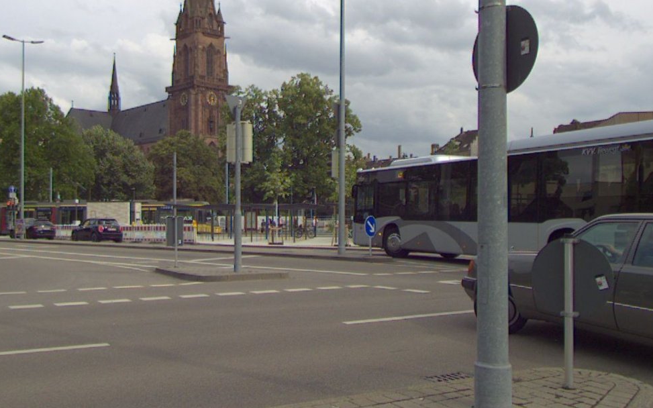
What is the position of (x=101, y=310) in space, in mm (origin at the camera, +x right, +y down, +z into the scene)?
(-3082, 1405, 8689)

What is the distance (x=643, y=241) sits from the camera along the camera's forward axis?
6.82 m

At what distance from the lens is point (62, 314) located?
8172mm

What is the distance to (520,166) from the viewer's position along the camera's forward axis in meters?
19.6

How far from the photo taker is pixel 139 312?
863cm

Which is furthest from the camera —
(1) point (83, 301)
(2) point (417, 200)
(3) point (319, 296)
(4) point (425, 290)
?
(2) point (417, 200)

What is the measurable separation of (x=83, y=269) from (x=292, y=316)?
9154mm

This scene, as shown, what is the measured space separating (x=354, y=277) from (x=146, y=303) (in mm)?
5117

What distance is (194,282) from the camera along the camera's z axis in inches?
470

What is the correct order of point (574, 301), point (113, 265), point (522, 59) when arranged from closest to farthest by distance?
point (522, 59)
point (574, 301)
point (113, 265)

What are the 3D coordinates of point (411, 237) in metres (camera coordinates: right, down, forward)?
(2.53, 0.99, 20.93)

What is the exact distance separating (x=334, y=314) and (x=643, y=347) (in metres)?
3.46

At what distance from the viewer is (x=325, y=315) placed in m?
8.77

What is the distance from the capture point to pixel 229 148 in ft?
47.2

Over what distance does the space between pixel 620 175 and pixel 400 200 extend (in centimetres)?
763

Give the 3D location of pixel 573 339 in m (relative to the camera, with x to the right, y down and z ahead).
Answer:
(2.70, 1.46, 7.87)

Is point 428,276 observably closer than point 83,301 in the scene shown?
No

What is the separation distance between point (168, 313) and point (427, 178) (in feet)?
44.7

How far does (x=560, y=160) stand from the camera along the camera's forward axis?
18376mm

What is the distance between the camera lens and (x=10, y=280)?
41.4 feet

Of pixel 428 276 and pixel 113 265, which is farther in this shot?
pixel 113 265

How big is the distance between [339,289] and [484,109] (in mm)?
7111

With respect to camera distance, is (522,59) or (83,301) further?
(83,301)
